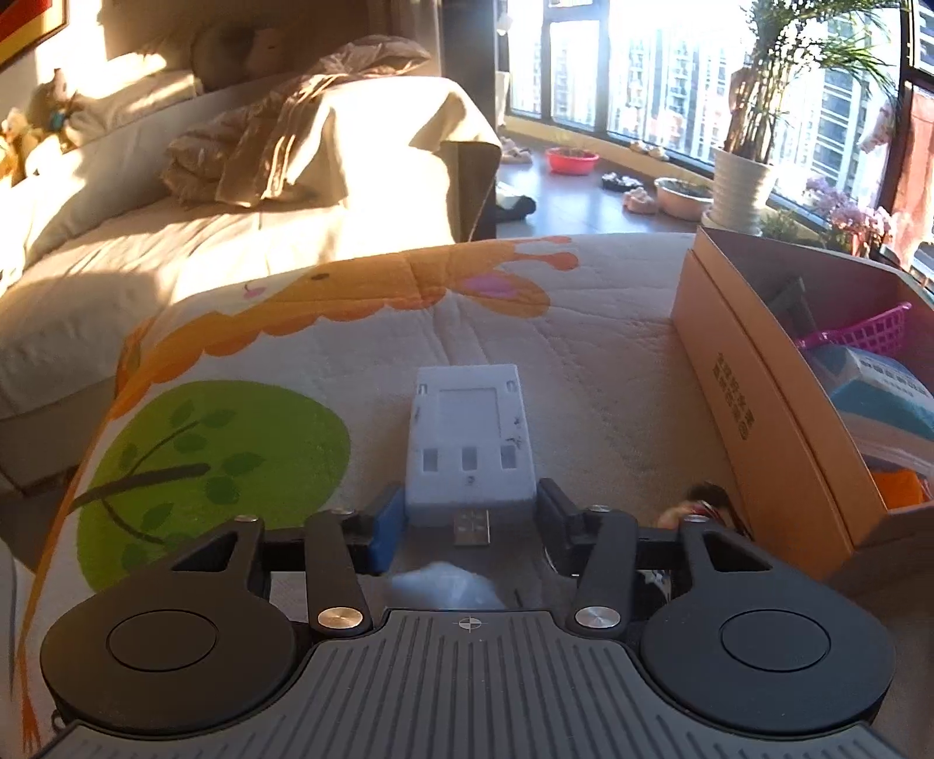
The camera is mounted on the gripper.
Input: If the robot was trying to centre the cardboard box located at (753, 421), did its aim overshoot to the left?
Output: yes
Input: Using clock directions with 12 straight ahead, is the cardboard box located at (753, 421) nearer 3 o'clock or 9 o'clock for someone in front of the camera facing it?
Output: 9 o'clock
